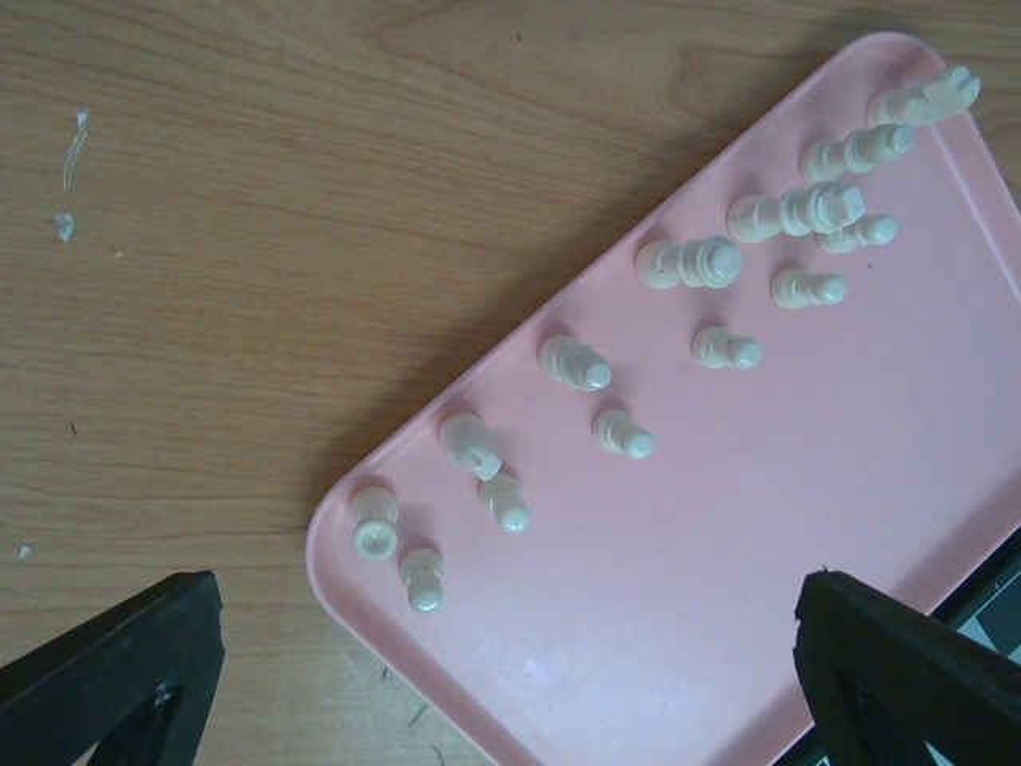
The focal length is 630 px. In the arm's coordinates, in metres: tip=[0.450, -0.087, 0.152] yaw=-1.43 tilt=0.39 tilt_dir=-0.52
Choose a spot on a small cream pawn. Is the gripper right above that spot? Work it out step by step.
Small cream pawn: at (795, 288)
Going straight down, the gripper lands at: (418, 436)
Offset right in the image ≈ 0.144 m
Offset up in the image ≈ 0.053 m
Image right, in the arm's axes = (cos(yaw), sin(yaw)) = (cos(-1.43), sin(-1.43)) = (0.140, -0.990)
Image up, in the arm's axes = (-sin(yaw), cos(yaw)) = (0.990, 0.140)
Move = offset right × image right + offset up × image up = 0.144 × (0.140, -0.990) + 0.053 × (0.990, 0.140) = (0.073, -0.135) m
New position = tip + move = (0.450, -0.087) + (0.073, -0.135) = (0.523, -0.222) m
Length of the move = √(0.073² + (-0.135)²) = 0.153 m
Lined up (within 0.02 m)? 0.153 ≥ 0.02, so no
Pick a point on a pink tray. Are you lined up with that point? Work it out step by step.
Pink tray: at (618, 631)
Going straight down, the gripper lands at: (418, 436)
Offset right in the image ≈ 0.081 m
Offset up in the image ≈ -0.086 m
Image right, in the arm's axes = (cos(yaw), sin(yaw)) = (cos(-1.43), sin(-1.43)) = (0.140, -0.990)
Image up, in the arm's axes = (-sin(yaw), cos(yaw)) = (0.990, 0.140)
Move = offset right × image right + offset up × image up = 0.081 × (0.140, -0.990) + (-0.086) × (0.990, 0.140) = (-0.074, -0.092) m
New position = tip + move = (0.450, -0.087) + (-0.074, -0.092) = (0.376, -0.179) m
Length of the move = √((-0.074)² + (-0.092)²) = 0.118 m
Lined up (within 0.02 m)? 0.118 ≥ 0.02, so no
